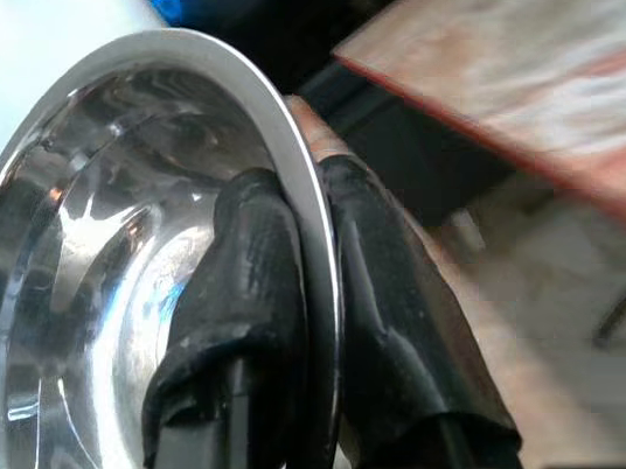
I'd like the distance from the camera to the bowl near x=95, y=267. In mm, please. Around 155 mm
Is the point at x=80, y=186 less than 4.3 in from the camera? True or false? False
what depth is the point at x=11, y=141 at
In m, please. Around 0.139 m
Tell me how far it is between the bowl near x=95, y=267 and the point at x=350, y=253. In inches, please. Around 4.7 in
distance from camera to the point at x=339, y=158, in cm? Around 8.7 cm
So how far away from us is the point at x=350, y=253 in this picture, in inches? Around 2.5 in
